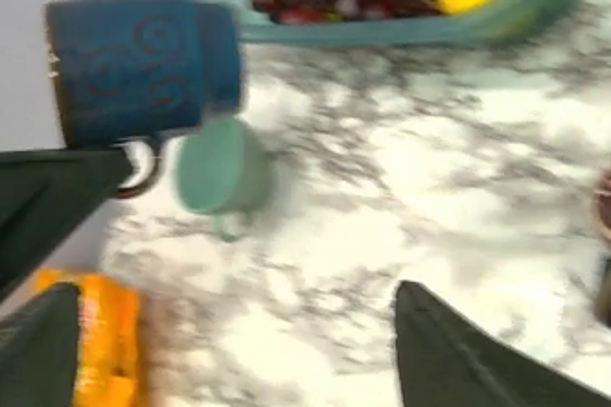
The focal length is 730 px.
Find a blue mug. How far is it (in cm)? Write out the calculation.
Pixel: (144, 65)
Endpoints: (58, 103), (241, 85)
Apparent span = sqrt((241 - 58)**2 + (103 - 85)**2) = 184 px
True span ~ 7.6 cm
Distance = focal length * true span / apparent span = 730 * 7.6 / 184 = 30.2 cm
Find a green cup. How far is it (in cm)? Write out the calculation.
Pixel: (218, 155)
Endpoints: (194, 210), (257, 138)
Apparent span = sqrt((257 - 194)**2 + (210 - 138)**2) = 96 px
True span ~ 8.3 cm
Distance = focal length * true span / apparent span = 730 * 8.3 / 96 = 63.1 cm
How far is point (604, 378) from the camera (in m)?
0.40
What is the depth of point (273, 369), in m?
0.58
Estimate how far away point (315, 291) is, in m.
0.57
